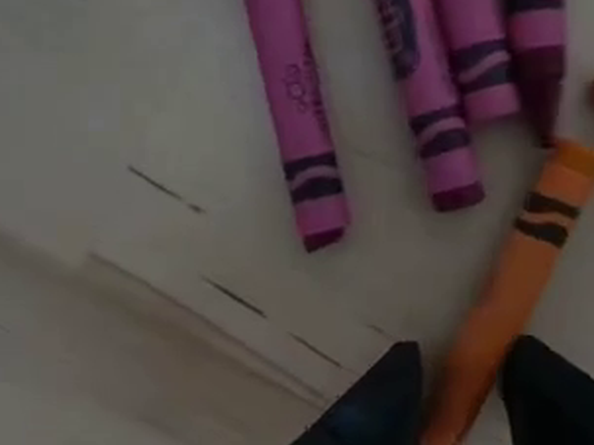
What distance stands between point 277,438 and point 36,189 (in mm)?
56

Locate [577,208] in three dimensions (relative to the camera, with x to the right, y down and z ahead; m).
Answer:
(0.041, -0.002, 0.088)

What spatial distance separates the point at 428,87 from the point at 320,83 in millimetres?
17

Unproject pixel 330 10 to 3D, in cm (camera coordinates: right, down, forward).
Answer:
(0.5, -3.1, 9.5)

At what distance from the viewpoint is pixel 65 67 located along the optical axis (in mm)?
106

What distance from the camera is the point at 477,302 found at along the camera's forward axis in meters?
0.095

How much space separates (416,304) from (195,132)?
0.143 ft

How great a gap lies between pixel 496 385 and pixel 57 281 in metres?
0.074

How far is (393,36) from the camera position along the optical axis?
8.9 centimetres

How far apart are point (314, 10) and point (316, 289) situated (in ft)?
0.138

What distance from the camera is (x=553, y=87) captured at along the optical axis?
0.284 feet

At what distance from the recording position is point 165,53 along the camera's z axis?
4.01 inches

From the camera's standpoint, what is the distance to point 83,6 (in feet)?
0.340

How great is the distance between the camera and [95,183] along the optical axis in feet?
0.354

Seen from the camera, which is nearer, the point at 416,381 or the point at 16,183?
the point at 416,381

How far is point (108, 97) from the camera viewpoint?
105mm

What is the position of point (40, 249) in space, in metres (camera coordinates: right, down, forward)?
(-0.041, 0.005, 0.112)

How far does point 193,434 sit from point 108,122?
5.3cm

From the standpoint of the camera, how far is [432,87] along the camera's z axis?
8.8 cm
